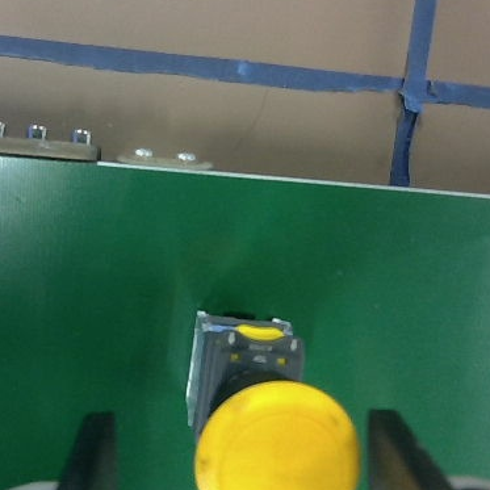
Operator: Find the gripper displacement, left-right and up-down in the camera view, that aligns it with the yellow button at <276, 464>. [inches]
Robot: 0.3 in to the right; 0.0 in down.
Operator: How far from the camera would you say the yellow button at <276, 464> is, in inches?
Robot: 6.0 in.
